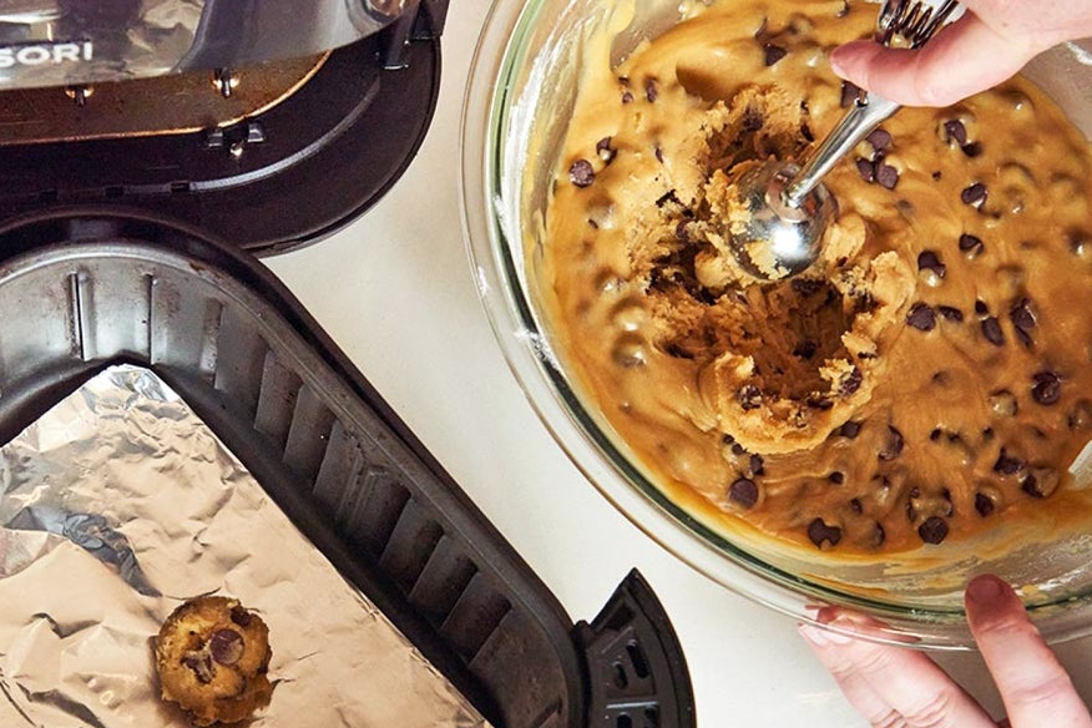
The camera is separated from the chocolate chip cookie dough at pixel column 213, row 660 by twenty-two inches.
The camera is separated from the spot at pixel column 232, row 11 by nineteen inches.
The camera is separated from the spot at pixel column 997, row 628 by twenty-one inches.
